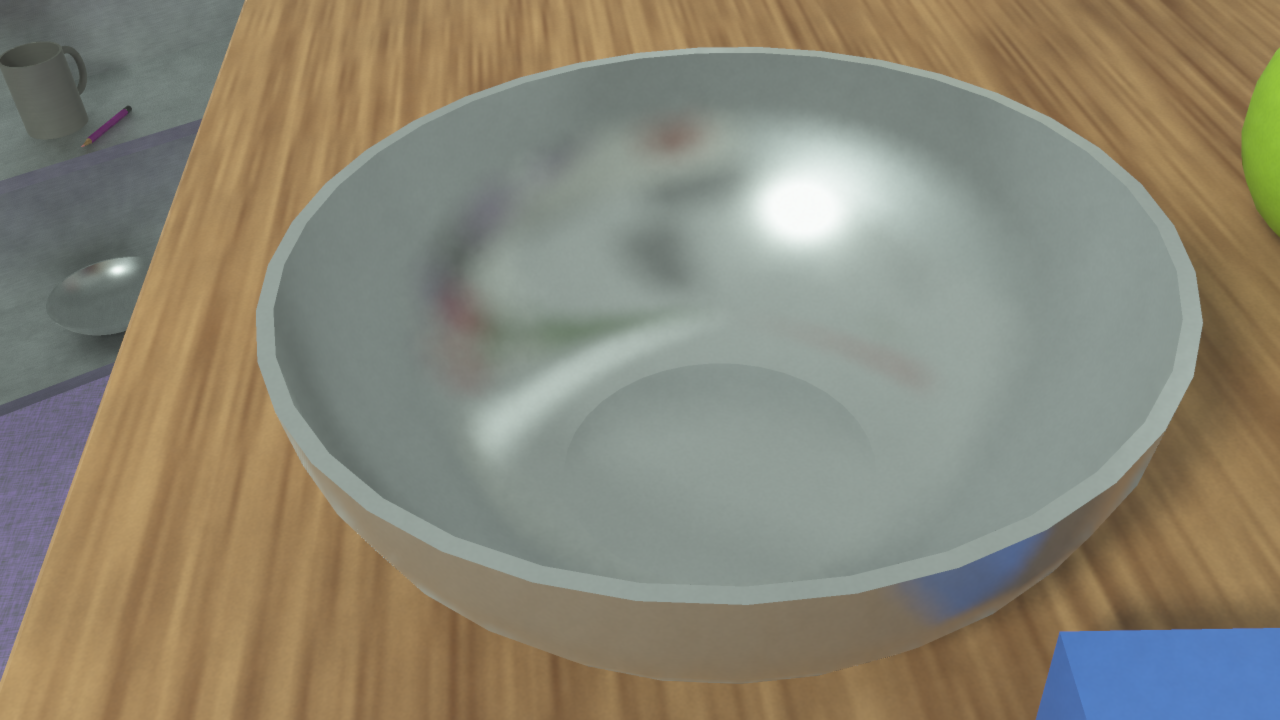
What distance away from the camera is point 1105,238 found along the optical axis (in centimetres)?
23.3

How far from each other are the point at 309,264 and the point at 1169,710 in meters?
0.165

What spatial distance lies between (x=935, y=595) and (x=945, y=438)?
3.65 inches

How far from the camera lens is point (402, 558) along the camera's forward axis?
0.575 ft

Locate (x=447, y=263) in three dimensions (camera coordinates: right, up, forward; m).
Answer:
(-0.043, 0.021, 0.267)

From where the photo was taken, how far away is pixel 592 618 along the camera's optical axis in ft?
0.531

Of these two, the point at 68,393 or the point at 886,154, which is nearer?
the point at 886,154

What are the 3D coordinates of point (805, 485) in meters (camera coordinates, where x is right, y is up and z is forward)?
(0.034, -0.026, 0.246)

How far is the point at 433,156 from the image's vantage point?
0.862 ft

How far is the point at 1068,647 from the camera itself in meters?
0.177

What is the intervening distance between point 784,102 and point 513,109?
63mm

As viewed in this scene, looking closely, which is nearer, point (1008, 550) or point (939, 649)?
point (1008, 550)

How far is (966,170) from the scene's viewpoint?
0.264 m

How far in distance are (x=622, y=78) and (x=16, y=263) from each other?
1.811m

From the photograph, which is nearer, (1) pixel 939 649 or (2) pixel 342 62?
(1) pixel 939 649

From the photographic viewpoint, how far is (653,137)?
286mm

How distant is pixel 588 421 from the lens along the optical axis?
0.264 meters
